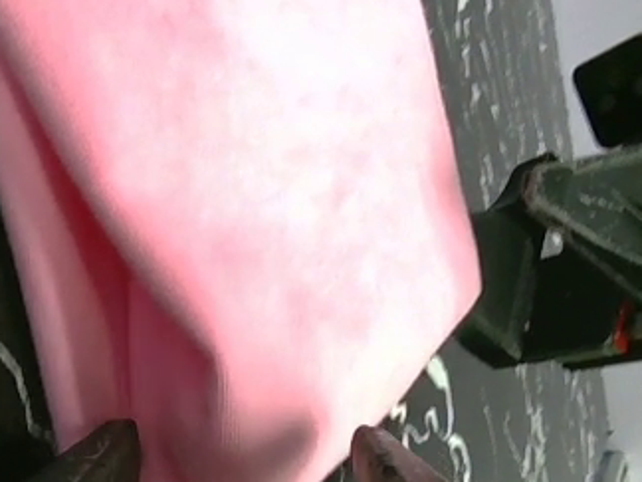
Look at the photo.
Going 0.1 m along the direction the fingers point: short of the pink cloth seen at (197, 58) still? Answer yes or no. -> No
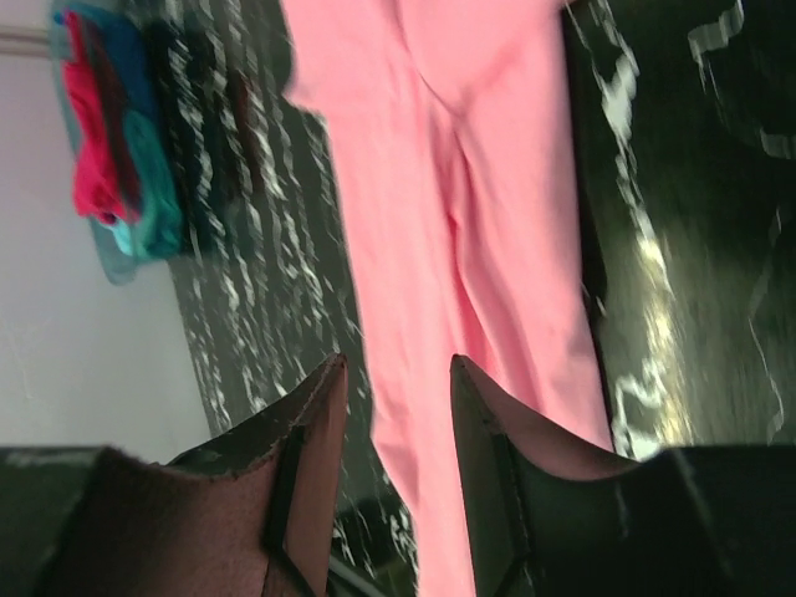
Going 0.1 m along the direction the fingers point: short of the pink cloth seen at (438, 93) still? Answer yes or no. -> Yes
